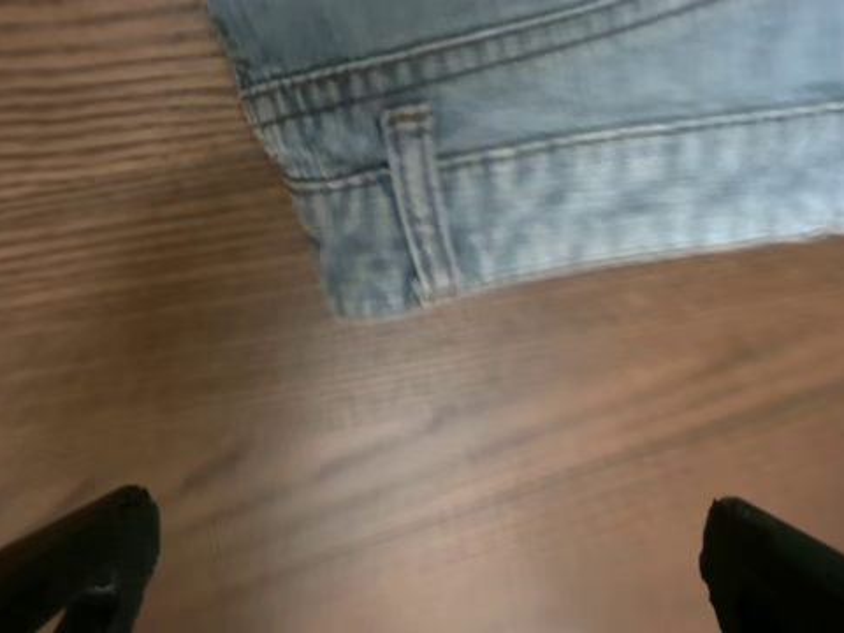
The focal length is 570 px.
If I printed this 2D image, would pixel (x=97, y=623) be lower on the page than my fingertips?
Yes.
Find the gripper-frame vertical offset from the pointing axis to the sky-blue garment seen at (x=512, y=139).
Up: 4.8 cm.
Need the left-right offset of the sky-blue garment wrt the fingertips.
Right: 2.1 cm.
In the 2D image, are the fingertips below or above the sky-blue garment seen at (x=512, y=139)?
Below.
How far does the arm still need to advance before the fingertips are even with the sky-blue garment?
8.5 cm.
